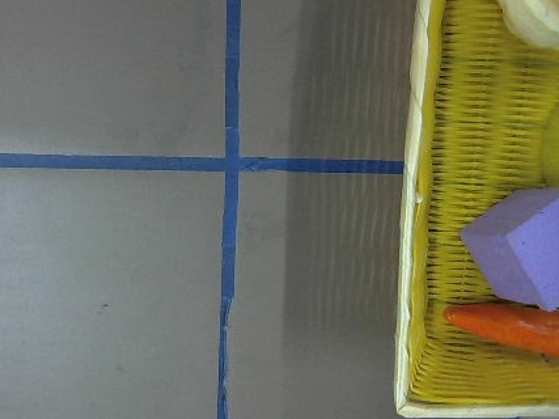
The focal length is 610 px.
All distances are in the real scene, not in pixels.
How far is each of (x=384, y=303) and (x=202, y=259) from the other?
145 mm

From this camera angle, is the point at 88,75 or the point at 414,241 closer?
the point at 414,241

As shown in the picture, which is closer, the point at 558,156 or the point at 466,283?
the point at 558,156

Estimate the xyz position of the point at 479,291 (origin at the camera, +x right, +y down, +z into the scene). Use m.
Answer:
(0.152, 0.062, 0.472)

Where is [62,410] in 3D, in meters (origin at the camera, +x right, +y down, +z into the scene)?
(-0.170, 0.158, 0.464)

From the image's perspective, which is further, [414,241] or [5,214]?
[5,214]

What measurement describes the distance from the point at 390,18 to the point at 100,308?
0.988 feet

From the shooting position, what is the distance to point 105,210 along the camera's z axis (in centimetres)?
44.1

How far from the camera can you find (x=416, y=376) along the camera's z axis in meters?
0.428

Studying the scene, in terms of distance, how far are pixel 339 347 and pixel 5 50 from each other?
0.330 metres

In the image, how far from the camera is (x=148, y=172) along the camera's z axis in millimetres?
440

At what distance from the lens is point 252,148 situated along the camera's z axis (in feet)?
1.462

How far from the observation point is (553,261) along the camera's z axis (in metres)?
0.404

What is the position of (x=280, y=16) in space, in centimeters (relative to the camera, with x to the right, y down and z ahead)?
(0.1, -13.6, 43.2)

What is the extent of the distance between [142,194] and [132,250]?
4.3cm

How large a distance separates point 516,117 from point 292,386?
0.264 m

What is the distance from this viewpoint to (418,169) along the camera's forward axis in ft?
1.286

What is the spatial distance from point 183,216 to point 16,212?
12.3 centimetres

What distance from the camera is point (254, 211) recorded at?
453mm

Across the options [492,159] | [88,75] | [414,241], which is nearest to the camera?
[414,241]

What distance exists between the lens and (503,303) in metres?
0.478

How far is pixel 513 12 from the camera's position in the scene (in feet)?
1.350

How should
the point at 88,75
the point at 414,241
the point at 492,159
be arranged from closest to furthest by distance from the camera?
the point at 414,241 → the point at 88,75 → the point at 492,159
